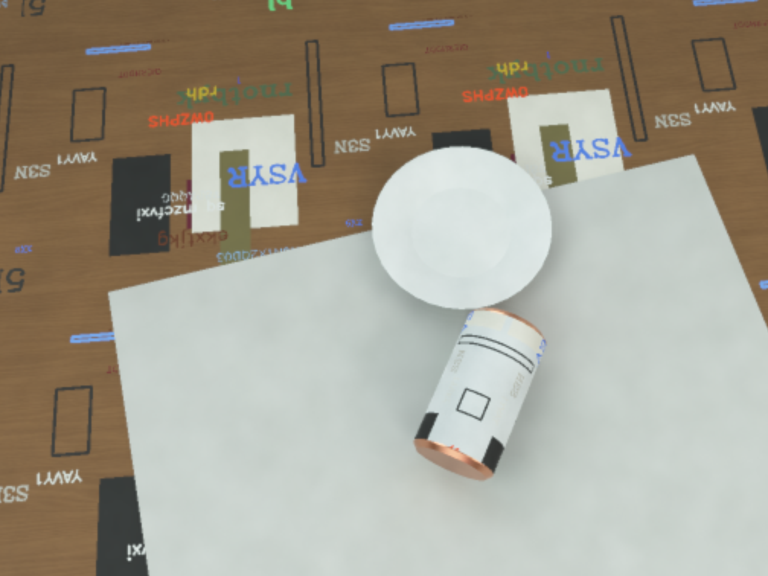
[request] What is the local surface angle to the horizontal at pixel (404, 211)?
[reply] 25 deg.
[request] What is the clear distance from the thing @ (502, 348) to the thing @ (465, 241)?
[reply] 0.011 m.
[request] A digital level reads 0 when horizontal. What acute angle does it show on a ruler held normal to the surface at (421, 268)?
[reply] 66 deg.
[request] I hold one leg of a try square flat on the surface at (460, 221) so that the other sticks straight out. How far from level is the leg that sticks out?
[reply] 90 deg.
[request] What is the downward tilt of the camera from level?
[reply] 68 deg.
